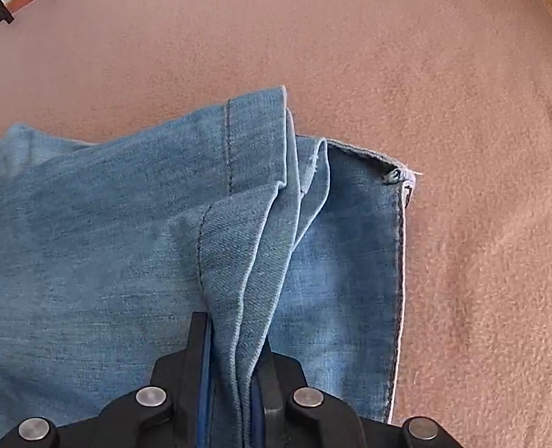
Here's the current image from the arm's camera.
Prompt: What is the depth value of point (235, 289)?
(1) 227 mm (2) 121 mm
Response: (2) 121 mm

Prompt: Which of point (54, 447) and point (135, 179) is at the greater distance from the camera?
(1) point (54, 447) (2) point (135, 179)
Response: (2) point (135, 179)

Prompt: How far back from the lens is point (40, 115)?
(1) 274 mm (2) 147 mm (3) 512 mm
Response: (1) 274 mm

Prompt: camera to point (2, 13) distance pls
(1) 373 mm (2) 54 mm (3) 196 mm (4) 103 mm
Response: (1) 373 mm

Prompt: Point (503, 274) is how far from the camera?
(1) 155 mm (2) 665 mm (3) 409 mm (4) 252 mm
Response: (1) 155 mm

Prompt: Tell me the distance from the camera to point (397, 28).
(1) 221 mm (2) 138 mm
Response: (1) 221 mm

Prompt: Say how far point (40, 115) is from point (235, 289).
(1) 147 mm (2) 503 mm (3) 933 mm (4) 272 mm
Response: (4) 272 mm

Prompt: Point (397, 28) to point (54, 447), how far?
(1) 144 mm (2) 273 mm
Response: (2) 273 mm

